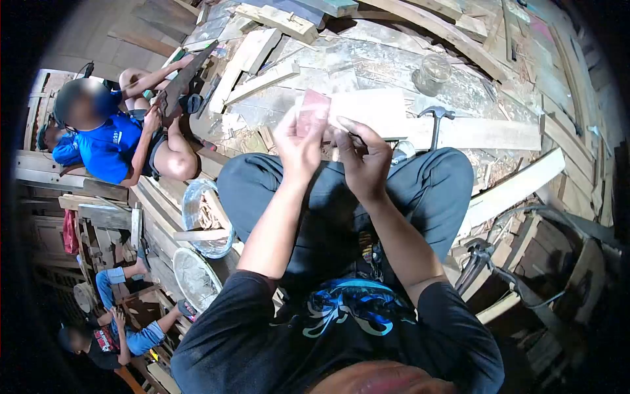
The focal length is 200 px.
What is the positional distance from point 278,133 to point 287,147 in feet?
0.09

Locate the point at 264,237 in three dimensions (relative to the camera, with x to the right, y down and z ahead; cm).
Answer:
(-9.7, 7.4, 32.3)

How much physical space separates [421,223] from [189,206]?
27.58 inches

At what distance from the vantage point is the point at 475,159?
1.791 feet

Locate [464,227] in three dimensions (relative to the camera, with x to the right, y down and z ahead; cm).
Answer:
(49.7, 11.7, 56.4)

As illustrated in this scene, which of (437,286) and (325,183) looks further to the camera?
(325,183)

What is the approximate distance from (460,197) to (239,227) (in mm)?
477

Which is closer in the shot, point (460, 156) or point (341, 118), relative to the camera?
point (341, 118)

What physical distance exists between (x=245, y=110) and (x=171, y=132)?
1.269ft

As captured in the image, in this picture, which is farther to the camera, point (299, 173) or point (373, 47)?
point (373, 47)

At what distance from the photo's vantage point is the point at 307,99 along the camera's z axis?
0.822ft

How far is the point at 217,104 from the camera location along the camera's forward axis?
2.667 ft

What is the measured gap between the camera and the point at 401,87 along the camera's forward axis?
1.956 ft

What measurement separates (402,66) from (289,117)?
60.3 cm

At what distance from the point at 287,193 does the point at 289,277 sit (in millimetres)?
253

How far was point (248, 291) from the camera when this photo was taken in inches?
11.03

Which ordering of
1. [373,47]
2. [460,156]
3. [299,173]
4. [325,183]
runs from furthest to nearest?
[373,47]
[325,183]
[460,156]
[299,173]

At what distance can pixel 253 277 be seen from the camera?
321mm

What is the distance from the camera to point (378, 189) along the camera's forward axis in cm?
27.5

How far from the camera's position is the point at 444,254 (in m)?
0.40

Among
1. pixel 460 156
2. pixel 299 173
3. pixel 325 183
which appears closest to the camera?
pixel 299 173

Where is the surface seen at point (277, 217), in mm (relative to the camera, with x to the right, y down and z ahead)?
(-71, 38, 315)

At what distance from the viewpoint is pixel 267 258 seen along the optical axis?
0.33m
